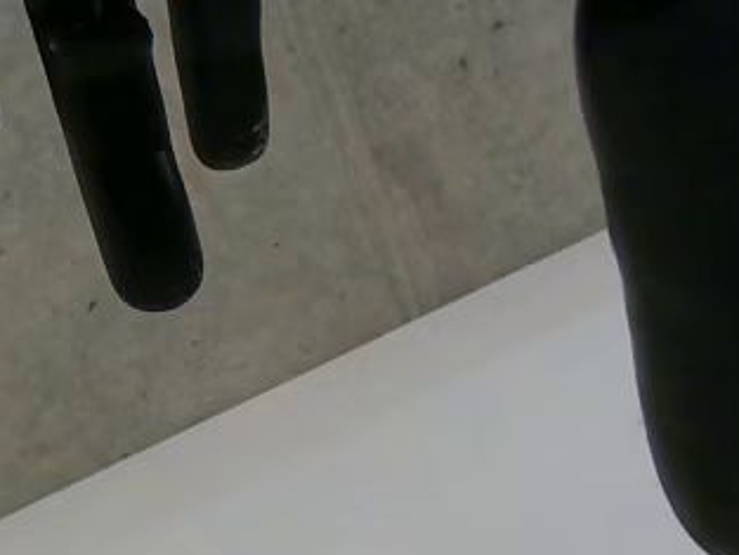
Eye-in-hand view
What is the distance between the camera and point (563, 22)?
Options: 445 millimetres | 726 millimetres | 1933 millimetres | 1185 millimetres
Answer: 726 millimetres
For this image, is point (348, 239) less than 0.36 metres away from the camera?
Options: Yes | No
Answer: No
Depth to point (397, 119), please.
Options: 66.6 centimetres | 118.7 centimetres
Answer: 66.6 centimetres
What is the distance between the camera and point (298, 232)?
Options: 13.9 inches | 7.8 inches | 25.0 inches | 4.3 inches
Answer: 25.0 inches
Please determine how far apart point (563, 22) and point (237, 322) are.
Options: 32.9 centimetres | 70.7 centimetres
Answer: 32.9 centimetres
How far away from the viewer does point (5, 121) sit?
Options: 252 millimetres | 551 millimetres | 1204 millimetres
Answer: 551 millimetres
